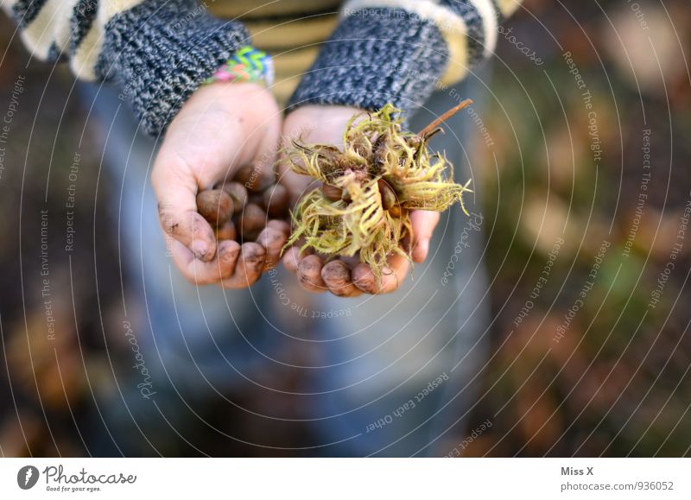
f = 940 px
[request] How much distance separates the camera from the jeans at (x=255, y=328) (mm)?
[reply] It's about 559 millimeters away.
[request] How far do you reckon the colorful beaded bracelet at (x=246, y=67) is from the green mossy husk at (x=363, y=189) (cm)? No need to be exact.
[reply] It's about 12 centimeters.
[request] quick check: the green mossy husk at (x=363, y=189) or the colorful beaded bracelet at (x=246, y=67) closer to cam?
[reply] It looks like the green mossy husk is nearer.
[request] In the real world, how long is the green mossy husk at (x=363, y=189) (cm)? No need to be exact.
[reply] It's about 11 centimeters long.
